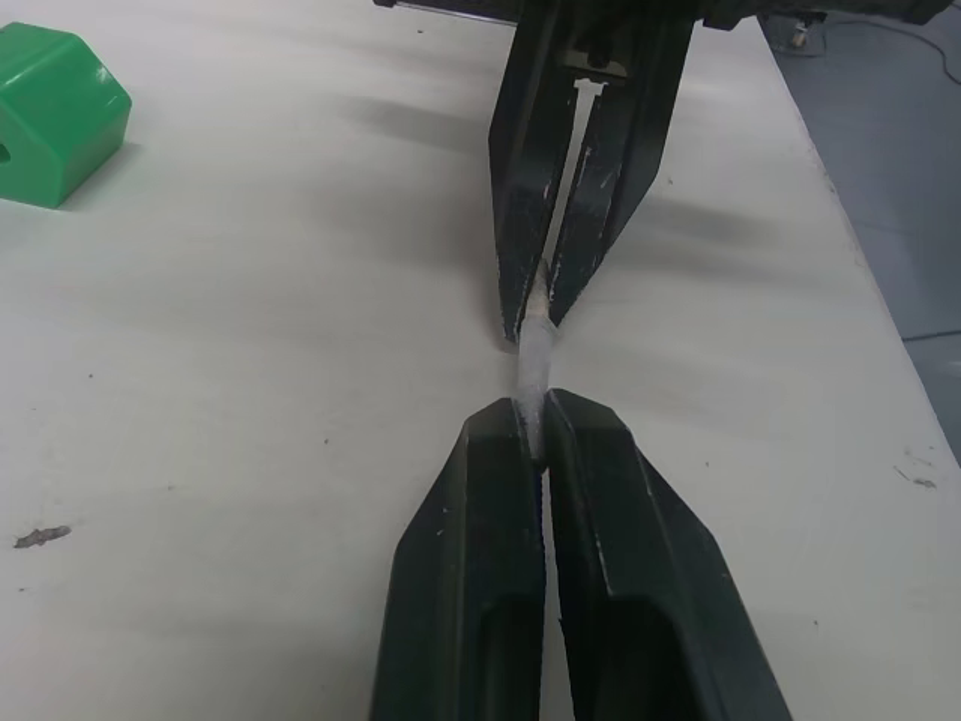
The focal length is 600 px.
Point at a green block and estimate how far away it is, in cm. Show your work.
Location: (65, 108)
Edges: (66, 33), (66, 196)
Span in the image = 196 - 33 = 163 px
True span: about 3.6 cm
Distance from the camera = focal length * true span / span in the image = 600 * 3.6 / 163 = 13.3 cm
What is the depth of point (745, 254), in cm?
14.2
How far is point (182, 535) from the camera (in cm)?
8.8
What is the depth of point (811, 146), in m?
0.19
